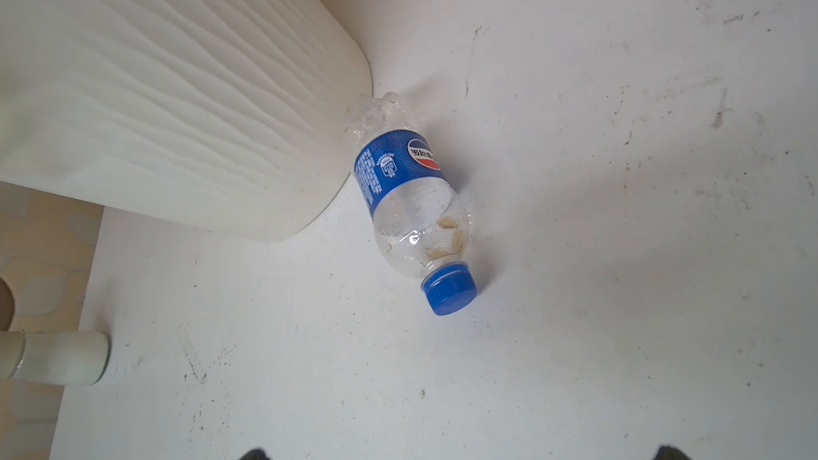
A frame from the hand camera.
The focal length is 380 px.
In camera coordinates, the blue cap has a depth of 226 millimetres.
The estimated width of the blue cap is 29 millimetres.
